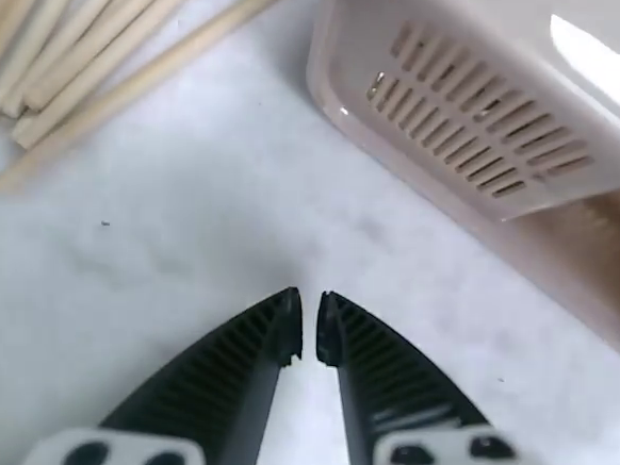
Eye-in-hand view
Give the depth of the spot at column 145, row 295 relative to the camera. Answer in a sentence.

The spot at column 145, row 295 lies at roughly 0.160m from the camera.

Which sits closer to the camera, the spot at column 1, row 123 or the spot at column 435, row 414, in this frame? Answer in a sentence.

From the camera's viewpoint, the closer of the spot at column 1, row 123 and the spot at column 435, row 414 is the spot at column 435, row 414.

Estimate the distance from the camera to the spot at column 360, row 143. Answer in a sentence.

The photo places the spot at column 360, row 143 at a depth of 0.171m.

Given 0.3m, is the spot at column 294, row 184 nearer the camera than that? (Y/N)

Y

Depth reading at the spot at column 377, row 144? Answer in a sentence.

The camera sees the spot at column 377, row 144 at a depth of 0.172m.

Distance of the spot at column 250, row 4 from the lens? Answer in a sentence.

As far as I can tell, the spot at column 250, row 4 is 0.165m from the camera.

